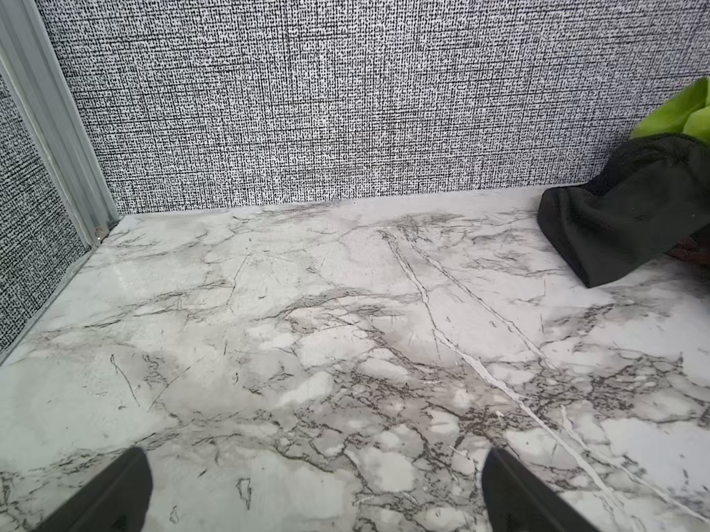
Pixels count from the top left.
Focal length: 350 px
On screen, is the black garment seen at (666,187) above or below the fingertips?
above
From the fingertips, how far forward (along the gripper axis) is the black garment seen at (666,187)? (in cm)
23.0
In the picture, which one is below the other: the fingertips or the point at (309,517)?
the point at (309,517)
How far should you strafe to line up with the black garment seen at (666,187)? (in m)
right 0.306
